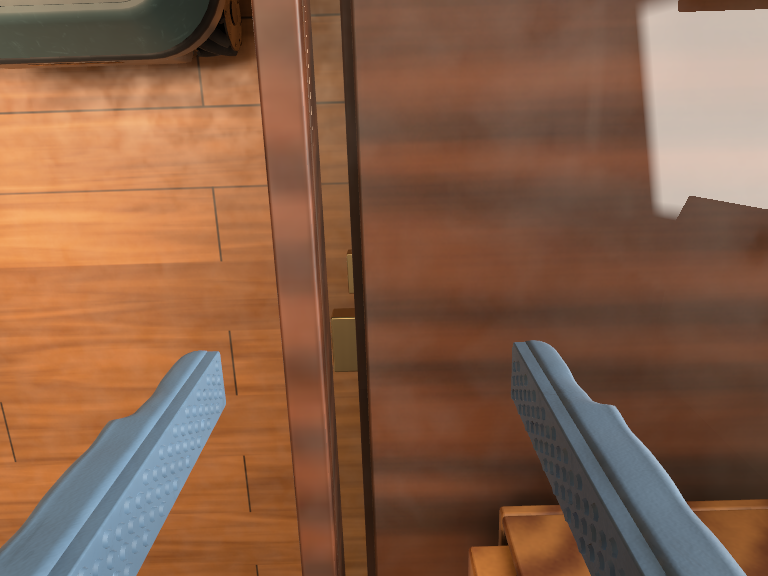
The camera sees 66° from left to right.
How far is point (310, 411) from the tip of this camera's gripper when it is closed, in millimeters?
142

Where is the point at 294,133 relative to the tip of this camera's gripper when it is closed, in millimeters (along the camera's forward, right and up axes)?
(92, -35, 92)

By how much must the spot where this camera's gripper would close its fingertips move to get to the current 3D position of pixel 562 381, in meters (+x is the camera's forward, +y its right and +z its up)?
(-0.028, 0.047, 0.002)

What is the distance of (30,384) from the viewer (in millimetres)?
1186

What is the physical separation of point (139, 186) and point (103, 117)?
0.130 metres

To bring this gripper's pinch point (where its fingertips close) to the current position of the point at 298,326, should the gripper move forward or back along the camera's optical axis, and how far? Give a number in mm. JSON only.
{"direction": "forward", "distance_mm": 119}

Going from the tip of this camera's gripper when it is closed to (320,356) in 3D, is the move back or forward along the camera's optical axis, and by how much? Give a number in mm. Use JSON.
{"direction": "forward", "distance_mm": 124}

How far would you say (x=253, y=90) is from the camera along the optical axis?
1022mm

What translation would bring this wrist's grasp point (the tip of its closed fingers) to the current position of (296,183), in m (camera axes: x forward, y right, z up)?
(0.099, -0.035, 0.071)

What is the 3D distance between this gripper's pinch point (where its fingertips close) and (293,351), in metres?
0.129

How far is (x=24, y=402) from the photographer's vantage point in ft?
3.929

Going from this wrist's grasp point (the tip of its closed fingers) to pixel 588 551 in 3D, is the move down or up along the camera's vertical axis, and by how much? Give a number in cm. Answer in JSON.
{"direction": "down", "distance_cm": 2.2}

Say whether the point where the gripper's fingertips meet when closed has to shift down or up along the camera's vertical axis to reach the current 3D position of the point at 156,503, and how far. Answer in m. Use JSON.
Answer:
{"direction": "down", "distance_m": 0.019}

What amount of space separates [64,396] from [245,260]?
48.0cm

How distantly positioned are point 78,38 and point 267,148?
2.287 ft

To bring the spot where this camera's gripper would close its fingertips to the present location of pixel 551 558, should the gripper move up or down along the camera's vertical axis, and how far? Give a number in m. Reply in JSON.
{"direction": "down", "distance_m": 0.105}

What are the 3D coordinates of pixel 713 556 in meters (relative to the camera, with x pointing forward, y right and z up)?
(0.084, 0.047, -0.038)

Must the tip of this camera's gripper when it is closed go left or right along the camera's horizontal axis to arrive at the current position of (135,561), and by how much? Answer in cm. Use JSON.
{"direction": "left", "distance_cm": 4.0}

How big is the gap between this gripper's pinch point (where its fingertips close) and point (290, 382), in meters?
0.137

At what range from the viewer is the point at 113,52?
0.820m
